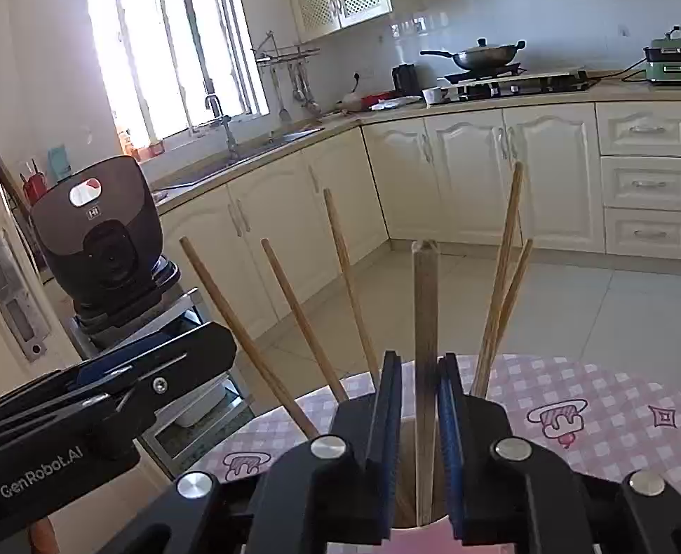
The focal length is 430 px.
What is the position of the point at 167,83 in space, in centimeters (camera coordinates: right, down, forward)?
(-96.3, -99.4, 202.2)

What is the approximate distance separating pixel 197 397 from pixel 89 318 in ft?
1.043

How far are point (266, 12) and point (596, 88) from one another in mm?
1916

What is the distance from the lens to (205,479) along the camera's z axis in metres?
0.074

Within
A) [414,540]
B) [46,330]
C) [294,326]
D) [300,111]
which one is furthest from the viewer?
[300,111]

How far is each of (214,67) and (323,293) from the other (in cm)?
142.9

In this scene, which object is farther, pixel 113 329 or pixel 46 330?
pixel 113 329

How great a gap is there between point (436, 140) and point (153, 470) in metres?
1.798

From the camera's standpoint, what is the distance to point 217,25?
7.132 ft

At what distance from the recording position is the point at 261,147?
214.6cm

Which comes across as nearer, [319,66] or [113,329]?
[113,329]

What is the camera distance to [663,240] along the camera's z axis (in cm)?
136.8

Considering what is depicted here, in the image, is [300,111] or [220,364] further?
[300,111]

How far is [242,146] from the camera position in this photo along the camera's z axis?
87.59 inches

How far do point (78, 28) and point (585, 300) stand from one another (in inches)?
100.57

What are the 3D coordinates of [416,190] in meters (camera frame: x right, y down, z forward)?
(0.378, -0.433, 2.122)

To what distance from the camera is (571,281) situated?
1.625 meters

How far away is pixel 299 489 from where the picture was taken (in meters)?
0.070

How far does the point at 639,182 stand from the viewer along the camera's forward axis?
1338mm

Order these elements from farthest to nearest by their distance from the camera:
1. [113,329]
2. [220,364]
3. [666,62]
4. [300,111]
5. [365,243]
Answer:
1. [300,111]
2. [365,243]
3. [666,62]
4. [113,329]
5. [220,364]

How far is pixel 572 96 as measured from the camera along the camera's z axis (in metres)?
1.366

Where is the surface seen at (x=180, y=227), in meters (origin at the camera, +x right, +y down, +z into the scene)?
(-0.601, -0.177, 1.533)

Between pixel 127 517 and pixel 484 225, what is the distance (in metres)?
1.883
